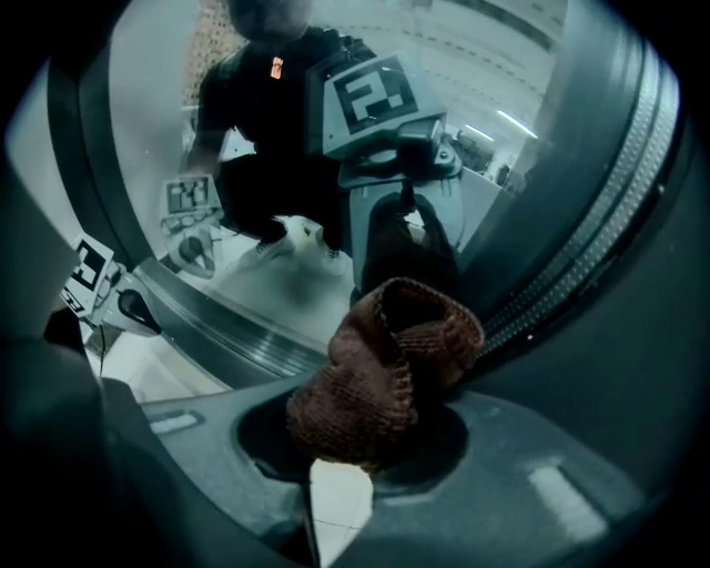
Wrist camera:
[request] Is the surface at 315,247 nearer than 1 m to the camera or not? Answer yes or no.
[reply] yes
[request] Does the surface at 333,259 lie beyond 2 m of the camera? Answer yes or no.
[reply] no
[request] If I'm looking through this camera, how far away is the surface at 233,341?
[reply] The camera is 0.32 m from the surface at 233,341.
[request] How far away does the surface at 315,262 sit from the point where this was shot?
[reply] Looks like 0.76 m.
